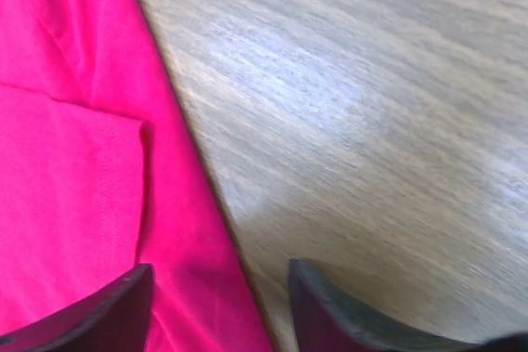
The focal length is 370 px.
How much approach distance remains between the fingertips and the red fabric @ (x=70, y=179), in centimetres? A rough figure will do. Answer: 5
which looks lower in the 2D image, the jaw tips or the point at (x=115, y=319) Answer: the point at (x=115, y=319)
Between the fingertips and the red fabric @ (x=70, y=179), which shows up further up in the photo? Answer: the red fabric @ (x=70, y=179)
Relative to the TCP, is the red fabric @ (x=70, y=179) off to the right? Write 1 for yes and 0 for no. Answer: 0
